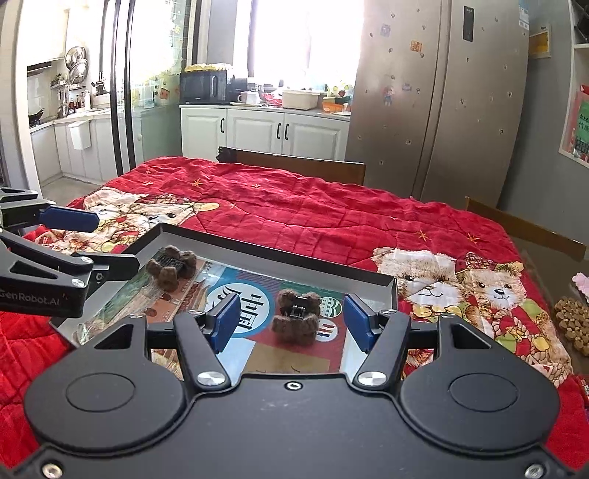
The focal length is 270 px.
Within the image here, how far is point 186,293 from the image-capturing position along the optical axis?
293 millimetres

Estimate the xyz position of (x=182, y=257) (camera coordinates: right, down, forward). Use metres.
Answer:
(-0.131, 0.029, 0.305)

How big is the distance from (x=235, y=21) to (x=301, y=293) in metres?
2.445

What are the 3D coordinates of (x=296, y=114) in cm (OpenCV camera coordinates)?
(2.5, -77.9, 170.4)

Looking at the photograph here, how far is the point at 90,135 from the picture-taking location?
2.124 metres

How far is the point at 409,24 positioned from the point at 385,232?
117.8cm

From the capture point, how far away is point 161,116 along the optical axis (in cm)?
194.2

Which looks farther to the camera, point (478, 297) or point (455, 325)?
point (478, 297)

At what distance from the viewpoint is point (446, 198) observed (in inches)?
50.66

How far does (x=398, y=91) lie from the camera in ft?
3.751

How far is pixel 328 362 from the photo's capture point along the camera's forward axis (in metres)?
0.234

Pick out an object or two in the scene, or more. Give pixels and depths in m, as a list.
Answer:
- tray (280,254): 0.326 m

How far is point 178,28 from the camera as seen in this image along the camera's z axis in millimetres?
1695

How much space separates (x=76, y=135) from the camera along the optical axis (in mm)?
2055

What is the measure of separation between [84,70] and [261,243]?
13.325ft

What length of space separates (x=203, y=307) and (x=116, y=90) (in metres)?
1.884

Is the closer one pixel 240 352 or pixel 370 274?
pixel 240 352

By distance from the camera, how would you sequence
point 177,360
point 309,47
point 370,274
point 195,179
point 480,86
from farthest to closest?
point 309,47
point 480,86
point 195,179
point 370,274
point 177,360
